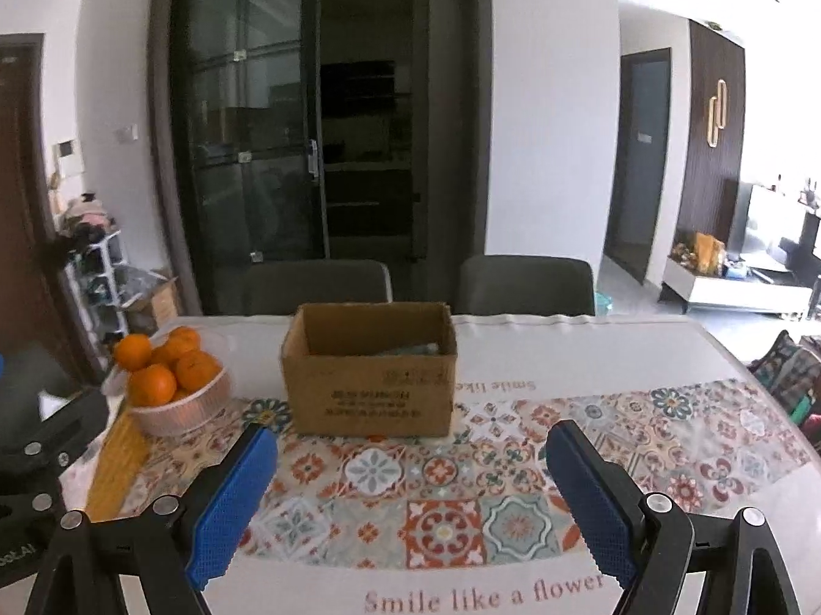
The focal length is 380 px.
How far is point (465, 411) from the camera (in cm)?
59.9
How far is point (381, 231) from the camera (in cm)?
347.4
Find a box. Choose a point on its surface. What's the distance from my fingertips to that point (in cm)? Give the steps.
Where the fingertips would meet: pixel (413, 425), depth ≈ 12.9 cm
Box: pixel (344, 388), depth ≈ 49.4 cm
Ahead = object depth - fingertip depth = 49.4 - 12.9 = 36.5 cm
Right of the fingertips ≈ -8.9 cm
Down from the fingertips ≈ 5.2 cm
Distance = √(ahead² + right² + down²) = √(36.5² + (-8.9)² + 5.2²) = 37.9 cm
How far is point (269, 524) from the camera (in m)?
0.406
